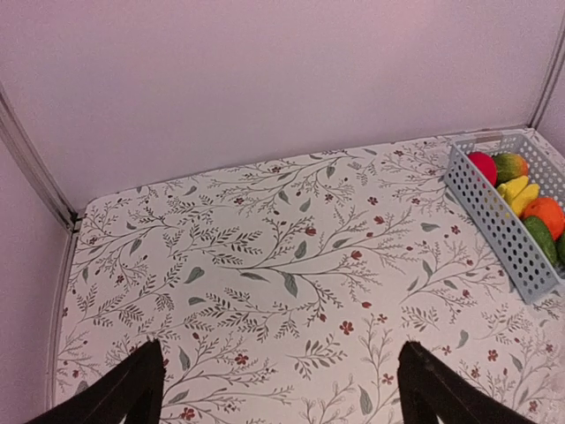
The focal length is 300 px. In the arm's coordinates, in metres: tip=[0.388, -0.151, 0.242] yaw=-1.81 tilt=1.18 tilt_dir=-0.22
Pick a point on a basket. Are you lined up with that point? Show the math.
Basket: at (499, 230)
Spot straight below the gripper: (290, 409)
Gap right in the image ≈ 0.311 m
Gap up in the image ≈ 0.197 m
Image right, in the arm's axes = (cos(yaw), sin(yaw)) = (cos(-1.81), sin(-1.81)) = (-0.237, -0.972)
Image up, in the arm's axes = (-sin(yaw), cos(yaw)) = (0.972, -0.237)
Move = gap right * image right + gap up * image up = 0.311 * (-0.237, -0.972) + 0.197 * (0.972, -0.237) = (0.118, -0.349) m
Target = tip + move = (0.388, -0.151) + (0.118, -0.349) = (0.506, -0.500) m
Length of the move = sqrt(0.118^2 + (-0.349)^2) = 0.368 m
Lined up (within 0.02 m)? 0.368 >= 0.02, so no
